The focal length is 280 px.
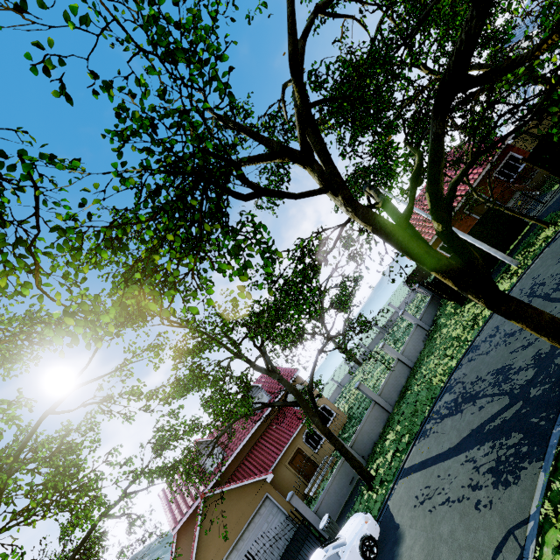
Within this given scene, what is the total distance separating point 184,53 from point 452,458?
12.5m

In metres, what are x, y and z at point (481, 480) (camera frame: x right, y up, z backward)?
(5.45, -5.43, -7.57)

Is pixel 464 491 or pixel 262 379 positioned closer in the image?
pixel 464 491

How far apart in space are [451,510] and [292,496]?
29.5ft

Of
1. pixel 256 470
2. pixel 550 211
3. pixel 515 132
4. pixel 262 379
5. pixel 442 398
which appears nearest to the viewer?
pixel 515 132

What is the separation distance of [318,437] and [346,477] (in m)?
8.63

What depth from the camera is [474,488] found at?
7.60 m

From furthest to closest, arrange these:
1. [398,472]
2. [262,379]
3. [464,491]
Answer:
[262,379] > [398,472] > [464,491]

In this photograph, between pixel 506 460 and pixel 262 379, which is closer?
pixel 506 460

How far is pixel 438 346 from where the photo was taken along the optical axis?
1747 cm

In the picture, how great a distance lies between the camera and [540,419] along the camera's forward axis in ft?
23.6

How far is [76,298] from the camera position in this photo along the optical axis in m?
3.75

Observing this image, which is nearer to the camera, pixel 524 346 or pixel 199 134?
pixel 199 134

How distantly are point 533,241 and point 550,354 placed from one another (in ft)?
31.4

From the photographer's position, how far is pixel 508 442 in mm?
7602

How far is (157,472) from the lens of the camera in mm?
15281

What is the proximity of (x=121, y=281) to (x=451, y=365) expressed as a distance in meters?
15.0

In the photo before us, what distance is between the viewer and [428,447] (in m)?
11.0

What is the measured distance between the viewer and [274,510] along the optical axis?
56.9 ft

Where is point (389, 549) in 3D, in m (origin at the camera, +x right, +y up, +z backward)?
(3.57, -8.77, -9.09)

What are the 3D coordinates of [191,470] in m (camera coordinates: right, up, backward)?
(-4.89, -10.47, -15.41)

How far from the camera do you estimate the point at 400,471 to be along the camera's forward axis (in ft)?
38.8

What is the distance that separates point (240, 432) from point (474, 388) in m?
20.5
